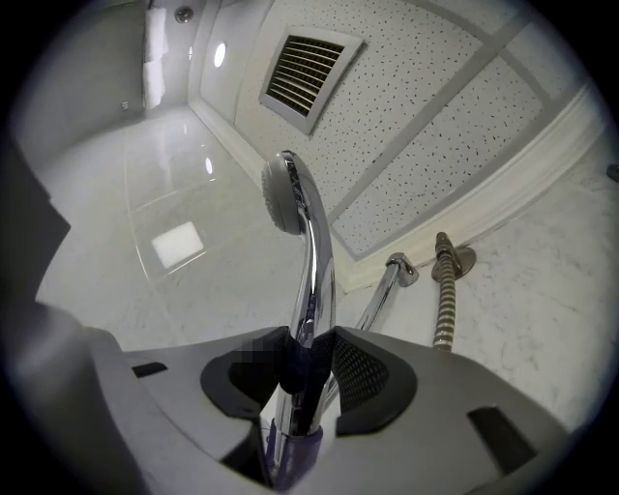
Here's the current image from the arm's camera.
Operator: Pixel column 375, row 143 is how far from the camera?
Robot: 24.1 cm.
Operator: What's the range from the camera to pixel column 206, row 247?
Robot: 31.5 cm.
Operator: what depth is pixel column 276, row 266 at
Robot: 37.8 cm.
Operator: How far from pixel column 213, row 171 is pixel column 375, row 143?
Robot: 50.1 cm.
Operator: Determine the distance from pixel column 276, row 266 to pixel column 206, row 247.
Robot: 18.3 cm.
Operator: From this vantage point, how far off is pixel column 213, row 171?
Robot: 41.2 cm.
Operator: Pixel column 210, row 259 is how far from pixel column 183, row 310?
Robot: 13.1 cm.
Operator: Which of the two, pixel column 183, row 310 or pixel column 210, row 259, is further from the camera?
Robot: Pixel column 210, row 259.
